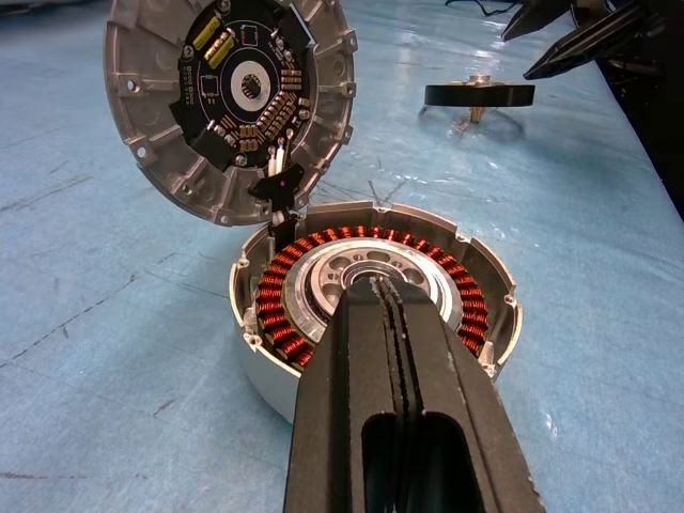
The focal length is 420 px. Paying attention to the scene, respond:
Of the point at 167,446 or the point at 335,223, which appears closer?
the point at 167,446

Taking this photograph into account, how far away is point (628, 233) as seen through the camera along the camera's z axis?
0.237 metres

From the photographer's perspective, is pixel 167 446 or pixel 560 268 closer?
pixel 167 446

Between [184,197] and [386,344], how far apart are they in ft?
0.290

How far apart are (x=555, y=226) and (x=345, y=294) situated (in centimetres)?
19.5

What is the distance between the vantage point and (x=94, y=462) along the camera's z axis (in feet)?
0.392

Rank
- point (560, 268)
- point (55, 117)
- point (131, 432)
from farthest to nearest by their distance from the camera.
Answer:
1. point (55, 117)
2. point (560, 268)
3. point (131, 432)

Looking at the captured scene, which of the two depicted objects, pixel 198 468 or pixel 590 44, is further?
pixel 590 44

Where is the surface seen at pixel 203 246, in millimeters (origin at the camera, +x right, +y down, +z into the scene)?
(-65, -6, 198)

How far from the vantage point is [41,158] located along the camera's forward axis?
9.82 inches

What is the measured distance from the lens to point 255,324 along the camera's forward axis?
0.131 metres

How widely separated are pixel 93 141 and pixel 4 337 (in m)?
0.166

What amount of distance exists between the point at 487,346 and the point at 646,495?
63 millimetres

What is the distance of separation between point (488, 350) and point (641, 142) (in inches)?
12.79

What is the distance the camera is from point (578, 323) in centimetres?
17.8

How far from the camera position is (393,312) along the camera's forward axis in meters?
0.079

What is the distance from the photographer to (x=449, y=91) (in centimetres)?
32.0

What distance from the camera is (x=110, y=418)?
0.130 meters

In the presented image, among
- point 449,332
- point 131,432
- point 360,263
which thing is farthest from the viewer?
point 360,263

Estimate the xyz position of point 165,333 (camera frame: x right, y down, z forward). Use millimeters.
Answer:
(-66, 28, 157)

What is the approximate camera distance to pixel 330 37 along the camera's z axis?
153 millimetres

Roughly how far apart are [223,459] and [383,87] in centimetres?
36.7

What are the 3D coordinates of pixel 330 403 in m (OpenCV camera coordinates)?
(-0.002, 0.021, 0.062)
